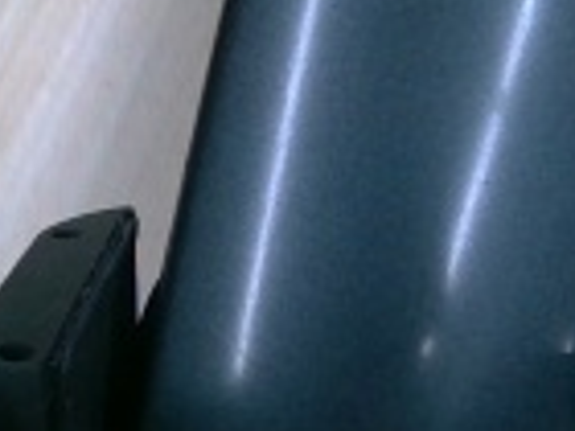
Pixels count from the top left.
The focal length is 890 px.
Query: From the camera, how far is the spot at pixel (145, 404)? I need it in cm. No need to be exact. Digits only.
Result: 8
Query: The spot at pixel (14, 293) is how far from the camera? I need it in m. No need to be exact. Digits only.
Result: 0.08
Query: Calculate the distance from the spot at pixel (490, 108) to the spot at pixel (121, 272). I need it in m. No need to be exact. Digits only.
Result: 0.04
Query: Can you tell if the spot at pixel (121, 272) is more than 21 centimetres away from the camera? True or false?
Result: false
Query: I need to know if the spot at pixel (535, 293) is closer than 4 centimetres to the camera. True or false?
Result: false
